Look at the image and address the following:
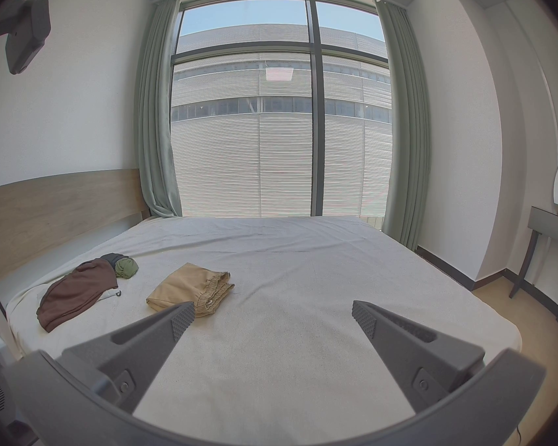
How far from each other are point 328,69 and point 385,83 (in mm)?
630

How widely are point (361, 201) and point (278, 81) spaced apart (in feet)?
4.545

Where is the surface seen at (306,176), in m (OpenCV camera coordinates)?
(0.257, -0.434, 1.558)

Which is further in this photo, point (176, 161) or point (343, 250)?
point (176, 161)

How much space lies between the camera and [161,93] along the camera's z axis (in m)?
1.053

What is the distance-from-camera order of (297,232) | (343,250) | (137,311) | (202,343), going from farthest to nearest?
(297,232), (343,250), (137,311), (202,343)

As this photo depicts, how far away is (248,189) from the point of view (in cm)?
155.1

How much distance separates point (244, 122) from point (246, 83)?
1.266ft

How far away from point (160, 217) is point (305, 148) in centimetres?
148.4

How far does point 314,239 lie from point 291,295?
503 mm

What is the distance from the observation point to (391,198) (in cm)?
140.8

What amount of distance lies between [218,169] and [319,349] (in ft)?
5.010

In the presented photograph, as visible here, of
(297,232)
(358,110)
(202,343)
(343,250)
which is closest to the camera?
(202,343)

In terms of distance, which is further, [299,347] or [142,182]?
[142,182]

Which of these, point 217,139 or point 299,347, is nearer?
point 299,347

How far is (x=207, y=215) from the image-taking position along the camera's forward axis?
1.581 meters

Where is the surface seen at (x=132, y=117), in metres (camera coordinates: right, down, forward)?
(-1.328, -0.953, 1.061)

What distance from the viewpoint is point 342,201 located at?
5.058ft

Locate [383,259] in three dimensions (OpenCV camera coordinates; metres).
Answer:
(0.489, 0.174, 0.719)

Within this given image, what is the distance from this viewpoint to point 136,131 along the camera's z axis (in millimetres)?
1108

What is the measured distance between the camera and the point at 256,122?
1.382m

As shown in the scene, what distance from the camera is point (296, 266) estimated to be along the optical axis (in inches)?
27.27

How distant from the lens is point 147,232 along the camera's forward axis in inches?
40.15
